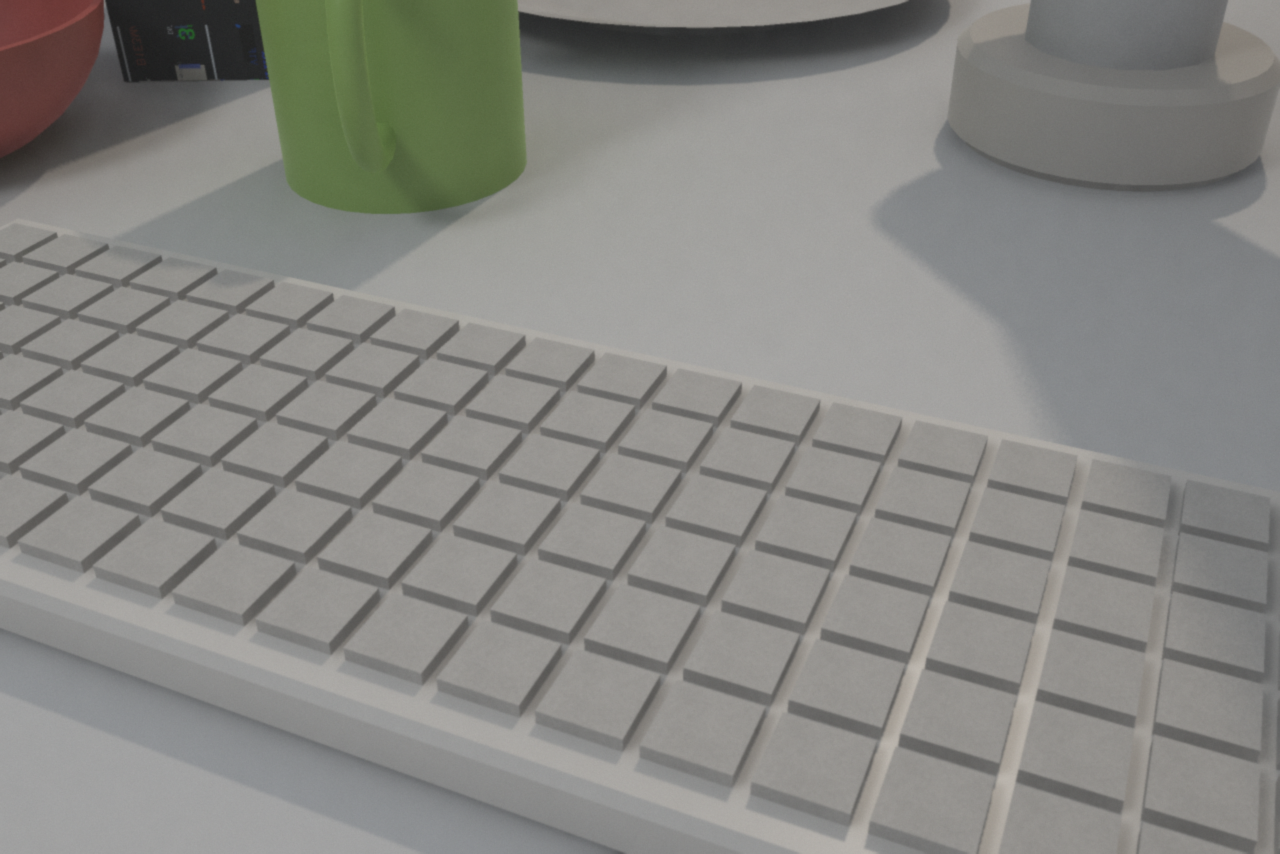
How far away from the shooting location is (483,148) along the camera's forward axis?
41.8cm

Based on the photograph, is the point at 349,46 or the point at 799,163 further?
the point at 799,163

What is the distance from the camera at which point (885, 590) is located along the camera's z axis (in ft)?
0.776

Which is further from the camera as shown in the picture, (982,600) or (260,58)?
(260,58)

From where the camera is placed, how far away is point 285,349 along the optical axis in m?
0.311

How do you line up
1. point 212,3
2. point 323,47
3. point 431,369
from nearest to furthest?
point 431,369 → point 323,47 → point 212,3

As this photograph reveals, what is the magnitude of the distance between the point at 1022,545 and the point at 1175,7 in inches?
9.86

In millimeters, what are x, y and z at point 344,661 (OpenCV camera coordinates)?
(-52, 42, 226)

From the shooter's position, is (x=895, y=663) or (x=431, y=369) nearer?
(x=895, y=663)

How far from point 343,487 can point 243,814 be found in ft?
0.236

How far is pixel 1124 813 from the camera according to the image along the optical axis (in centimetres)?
19.8

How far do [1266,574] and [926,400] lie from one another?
0.100m

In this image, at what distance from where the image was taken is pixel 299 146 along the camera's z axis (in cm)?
41.5

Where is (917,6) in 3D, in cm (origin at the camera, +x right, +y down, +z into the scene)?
(13.3, -20.2, 61.1)

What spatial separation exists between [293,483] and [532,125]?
0.249 metres

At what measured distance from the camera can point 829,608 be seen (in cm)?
23.7

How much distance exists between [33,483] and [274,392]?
5.5cm

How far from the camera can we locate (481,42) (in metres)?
0.401

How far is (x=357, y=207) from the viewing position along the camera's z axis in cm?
41.7

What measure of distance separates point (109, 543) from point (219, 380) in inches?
2.37

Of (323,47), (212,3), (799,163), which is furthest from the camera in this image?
(212,3)

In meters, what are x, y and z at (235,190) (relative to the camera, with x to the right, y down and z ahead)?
(-0.138, -0.080, 0.433)

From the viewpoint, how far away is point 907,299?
0.366 m
